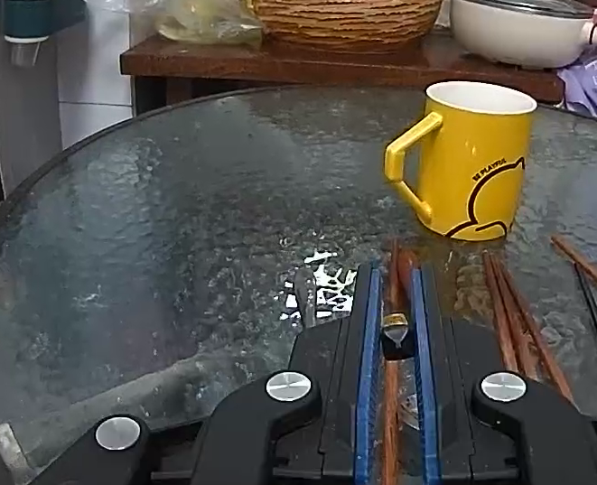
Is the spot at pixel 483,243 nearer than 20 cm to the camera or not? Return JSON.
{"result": false}
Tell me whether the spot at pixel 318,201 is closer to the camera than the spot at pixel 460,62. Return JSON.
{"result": true}
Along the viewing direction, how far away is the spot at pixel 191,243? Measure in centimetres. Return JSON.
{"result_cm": 40.6}
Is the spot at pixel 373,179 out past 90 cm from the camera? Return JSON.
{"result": false}
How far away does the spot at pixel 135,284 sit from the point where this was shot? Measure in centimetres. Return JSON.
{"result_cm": 36.2}
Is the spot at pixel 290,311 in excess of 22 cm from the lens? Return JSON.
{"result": true}
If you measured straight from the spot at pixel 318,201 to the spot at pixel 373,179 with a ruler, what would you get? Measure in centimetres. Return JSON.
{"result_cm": 7.2}
